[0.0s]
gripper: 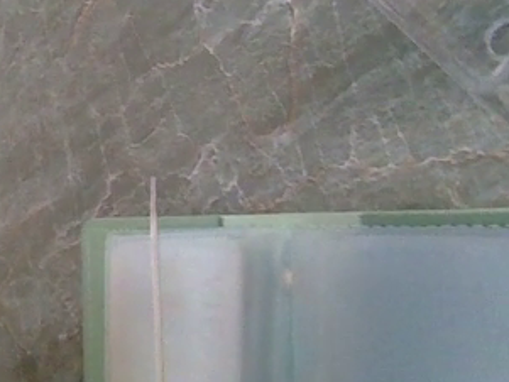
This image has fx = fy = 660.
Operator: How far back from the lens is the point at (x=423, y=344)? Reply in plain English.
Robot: In this image, the depth of the point at (x=423, y=344) is roughly 13.0 cm.
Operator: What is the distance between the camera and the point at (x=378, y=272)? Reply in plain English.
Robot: The estimated depth of the point at (x=378, y=272) from the camera is 13.8 cm.
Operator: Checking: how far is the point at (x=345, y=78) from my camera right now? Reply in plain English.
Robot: From the lens, the point at (x=345, y=78) is about 15.9 cm away.
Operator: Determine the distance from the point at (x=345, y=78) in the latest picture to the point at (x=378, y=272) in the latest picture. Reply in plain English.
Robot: From the point at (x=345, y=78) in the latest picture to the point at (x=378, y=272) in the latest picture it is 4.8 cm.
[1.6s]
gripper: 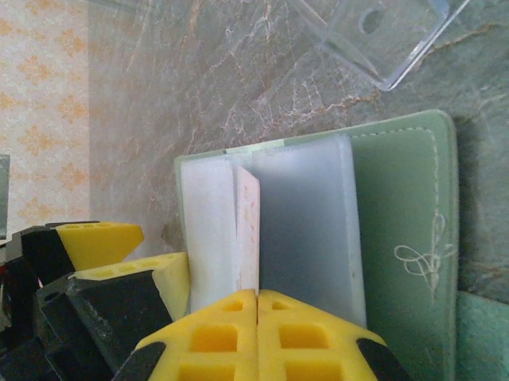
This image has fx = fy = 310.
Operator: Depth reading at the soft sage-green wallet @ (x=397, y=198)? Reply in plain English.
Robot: The image puts the soft sage-green wallet @ (x=397, y=198) at a depth of 8.2 cm.
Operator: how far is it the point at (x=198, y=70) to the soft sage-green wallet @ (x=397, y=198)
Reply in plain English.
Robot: The estimated distance from the soft sage-green wallet @ (x=397, y=198) to the point at (x=198, y=70) is 15.1 cm.
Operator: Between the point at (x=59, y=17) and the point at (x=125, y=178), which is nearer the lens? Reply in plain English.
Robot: In the depth comparison of the point at (x=125, y=178) and the point at (x=59, y=17), the closer one is the point at (x=125, y=178).
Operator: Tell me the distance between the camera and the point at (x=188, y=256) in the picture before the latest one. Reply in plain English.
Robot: Along the camera's viewing axis, the point at (x=188, y=256) in the picture before the latest one is 17.4 cm out.
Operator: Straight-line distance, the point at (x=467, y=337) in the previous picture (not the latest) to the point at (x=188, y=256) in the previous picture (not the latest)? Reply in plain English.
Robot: In the real scene, the point at (x=467, y=337) in the previous picture (not the latest) and the point at (x=188, y=256) in the previous picture (not the latest) are separated by 7.6 cm, point to point.
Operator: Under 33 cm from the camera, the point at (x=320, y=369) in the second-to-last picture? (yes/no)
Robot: Yes.
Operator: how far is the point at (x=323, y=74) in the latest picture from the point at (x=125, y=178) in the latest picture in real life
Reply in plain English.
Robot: The Euclidean distance from the point at (x=125, y=178) in the latest picture to the point at (x=323, y=74) in the latest picture measures 31.3 cm.
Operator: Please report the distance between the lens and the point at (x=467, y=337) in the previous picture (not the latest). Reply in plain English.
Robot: Relative to the camera, the point at (x=467, y=337) in the previous picture (not the latest) sits at a depth of 12.5 cm.
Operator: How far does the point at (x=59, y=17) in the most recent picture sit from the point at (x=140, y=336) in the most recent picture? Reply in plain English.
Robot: As the crow flies, the point at (x=140, y=336) in the most recent picture to the point at (x=59, y=17) in the most recent picture is 74.7 cm.
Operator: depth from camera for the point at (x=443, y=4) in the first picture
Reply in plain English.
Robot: The depth of the point at (x=443, y=4) in the first picture is 14.4 cm.
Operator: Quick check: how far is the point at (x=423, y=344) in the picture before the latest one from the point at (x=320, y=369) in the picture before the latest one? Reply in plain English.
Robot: Straight-line distance, the point at (x=423, y=344) in the picture before the latest one to the point at (x=320, y=369) in the picture before the latest one: 2.6 cm.
